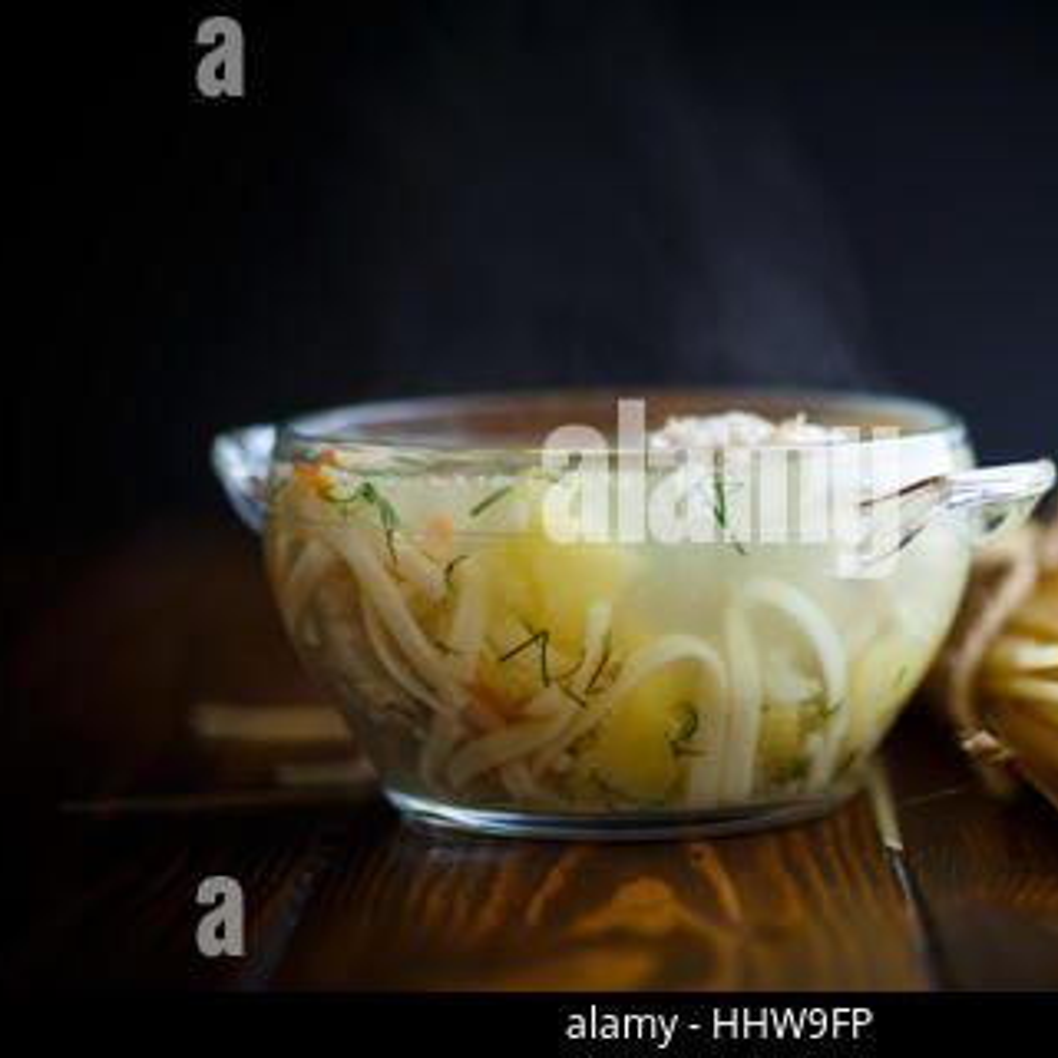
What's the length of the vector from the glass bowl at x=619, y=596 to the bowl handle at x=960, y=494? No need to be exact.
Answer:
78 millimetres
